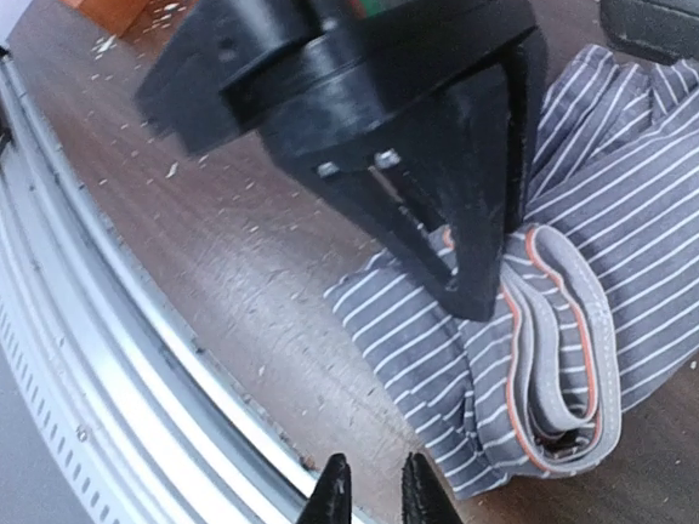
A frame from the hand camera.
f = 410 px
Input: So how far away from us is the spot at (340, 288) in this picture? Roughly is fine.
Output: 16 centimeters
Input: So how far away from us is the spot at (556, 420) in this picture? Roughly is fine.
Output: 10 centimeters
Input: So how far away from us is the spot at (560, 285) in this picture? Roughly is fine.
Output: 11 centimeters
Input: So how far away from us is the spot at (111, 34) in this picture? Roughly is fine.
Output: 25 centimeters
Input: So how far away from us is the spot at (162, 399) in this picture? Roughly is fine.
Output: 19 centimeters
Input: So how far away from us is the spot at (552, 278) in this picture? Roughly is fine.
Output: 11 centimeters
